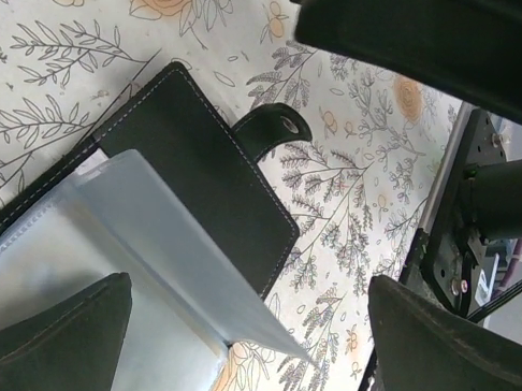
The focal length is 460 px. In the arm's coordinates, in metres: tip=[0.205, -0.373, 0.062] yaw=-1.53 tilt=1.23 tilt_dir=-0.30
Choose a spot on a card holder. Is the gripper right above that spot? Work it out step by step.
Card holder: at (202, 155)
Where the gripper would land: (188, 287)
Gap right in the picture ≈ 0.013 m
Gap up in the picture ≈ 0.060 m
Picture right, in the arm's axes = (cos(yaw), sin(yaw)) = (cos(-1.53), sin(-1.53)) = (0.041, -0.999)
Picture up, in the arm's axes = (-sin(yaw), cos(yaw)) = (0.999, 0.041)
Move = gap right × picture right + gap up × picture up = 0.013 × (0.041, -0.999) + 0.060 × (0.999, 0.041) = (0.060, -0.011) m
Target = tip + move = (0.205, -0.373) + (0.060, -0.011) = (0.265, -0.384) m
Length of the move = √(0.060² + (-0.011)²) = 0.061 m
Lined up (within 0.02 m)? 0.061 ≥ 0.02, so no
